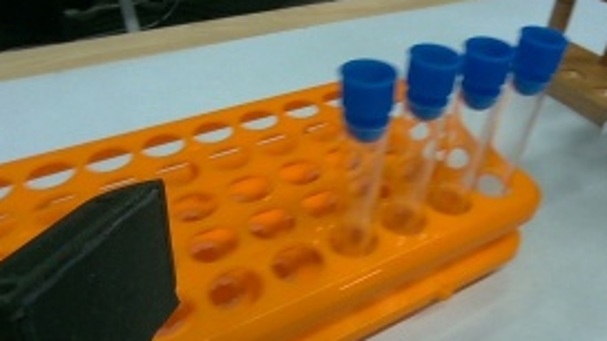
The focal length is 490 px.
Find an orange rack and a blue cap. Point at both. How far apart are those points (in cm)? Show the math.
Orange rack: at (282, 299), depth ≈ 15.5 cm
Blue cap: at (369, 74), depth ≈ 13.5 cm
Difference in the image plane ≈ 7.3 cm
Depth difference = 15.5 - 13.5 = 2.0 cm
Distance = √(difference in the image plane² + depth difference²) = √(7.3² + 2.0²) = 7.6 cm
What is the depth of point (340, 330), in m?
0.18
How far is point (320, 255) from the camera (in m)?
0.17
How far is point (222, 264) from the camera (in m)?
0.17
